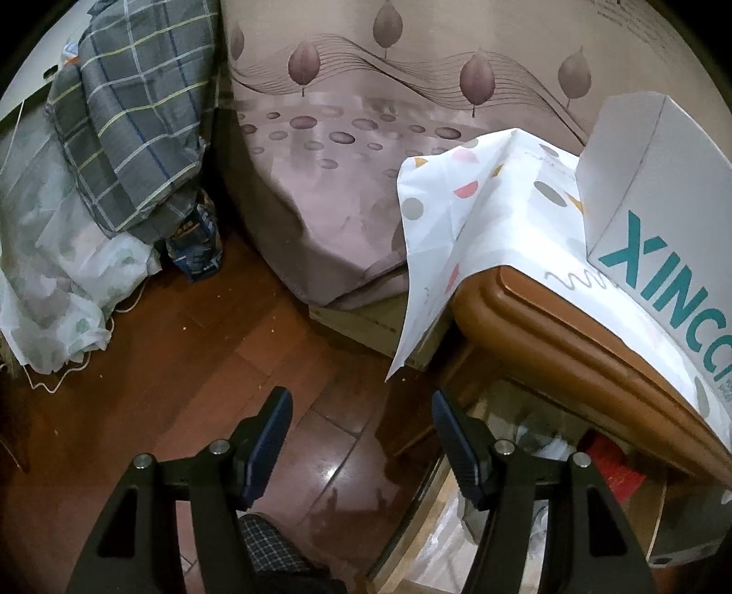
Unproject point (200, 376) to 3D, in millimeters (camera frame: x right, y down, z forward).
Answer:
(-372, 144, 565)

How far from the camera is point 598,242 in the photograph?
112mm

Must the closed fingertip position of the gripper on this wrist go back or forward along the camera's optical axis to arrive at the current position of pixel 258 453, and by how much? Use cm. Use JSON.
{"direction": "back", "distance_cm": 5.8}

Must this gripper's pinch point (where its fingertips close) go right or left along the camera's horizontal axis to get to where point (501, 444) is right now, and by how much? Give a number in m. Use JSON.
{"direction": "right", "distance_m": 0.042}

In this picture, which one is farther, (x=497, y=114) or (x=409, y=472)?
(x=409, y=472)

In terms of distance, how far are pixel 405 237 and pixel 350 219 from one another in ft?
0.421

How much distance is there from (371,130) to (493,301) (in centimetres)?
41.2

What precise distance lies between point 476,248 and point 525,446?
259 millimetres

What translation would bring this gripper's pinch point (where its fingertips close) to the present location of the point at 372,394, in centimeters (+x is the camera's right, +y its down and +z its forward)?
(2.3, 13.5, 45.2)

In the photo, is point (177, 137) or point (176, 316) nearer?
point (177, 137)

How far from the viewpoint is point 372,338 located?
2.000 feet

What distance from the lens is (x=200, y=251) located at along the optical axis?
2.191ft

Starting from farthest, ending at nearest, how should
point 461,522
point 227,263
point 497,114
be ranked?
point 227,263 > point 497,114 > point 461,522

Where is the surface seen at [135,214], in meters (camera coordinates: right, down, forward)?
(-0.548, -0.242, 0.485)

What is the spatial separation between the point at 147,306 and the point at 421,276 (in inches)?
30.44

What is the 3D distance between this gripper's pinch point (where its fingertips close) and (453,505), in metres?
0.211

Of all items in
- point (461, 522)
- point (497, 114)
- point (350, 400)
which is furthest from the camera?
point (350, 400)

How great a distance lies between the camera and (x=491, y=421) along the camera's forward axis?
283 millimetres

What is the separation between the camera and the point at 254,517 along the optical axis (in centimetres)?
38.7

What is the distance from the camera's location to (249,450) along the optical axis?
72mm

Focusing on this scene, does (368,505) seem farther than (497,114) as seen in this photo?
Yes

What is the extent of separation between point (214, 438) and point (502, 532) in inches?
23.57

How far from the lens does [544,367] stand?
0.102 meters

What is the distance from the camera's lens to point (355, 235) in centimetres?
46.0

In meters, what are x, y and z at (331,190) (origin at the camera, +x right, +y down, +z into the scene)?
(-0.052, -0.216, 0.454)

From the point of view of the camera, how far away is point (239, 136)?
446 mm

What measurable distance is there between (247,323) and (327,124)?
0.488 meters
